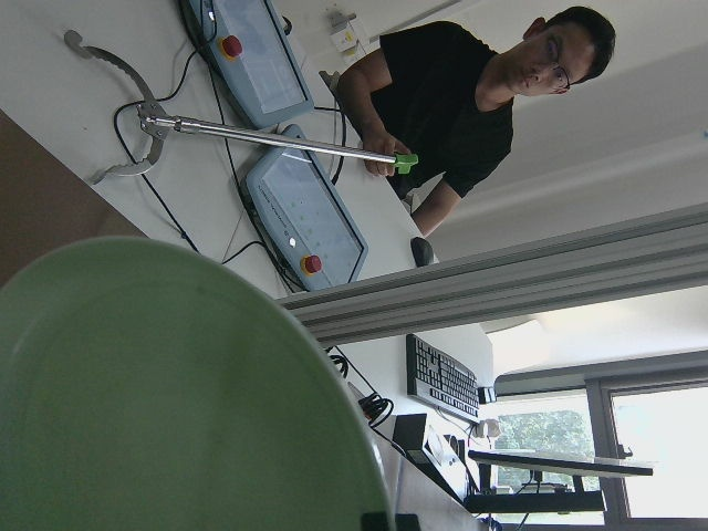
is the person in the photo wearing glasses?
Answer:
yes, he is
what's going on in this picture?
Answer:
a man in a black t-shirt is by a white desk with two blue-grey control panels and a long rod on it, with a big green rounded object up close and a keyboard and windows off to the side.
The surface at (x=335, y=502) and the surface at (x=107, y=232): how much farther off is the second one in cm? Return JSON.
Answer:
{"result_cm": 25.7}
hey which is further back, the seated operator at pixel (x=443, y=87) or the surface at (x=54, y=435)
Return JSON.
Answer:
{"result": "seated operator at pixel (x=443, y=87)"}
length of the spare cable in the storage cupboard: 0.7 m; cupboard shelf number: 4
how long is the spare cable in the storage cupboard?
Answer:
the spare cable is 0.7 m long.
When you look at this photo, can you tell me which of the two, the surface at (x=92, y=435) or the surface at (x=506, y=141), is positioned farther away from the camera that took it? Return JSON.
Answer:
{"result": "surface at (x=506, y=141)"}
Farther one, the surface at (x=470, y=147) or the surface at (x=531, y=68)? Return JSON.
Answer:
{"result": "surface at (x=470, y=147)"}
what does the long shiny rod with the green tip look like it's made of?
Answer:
mostly metal
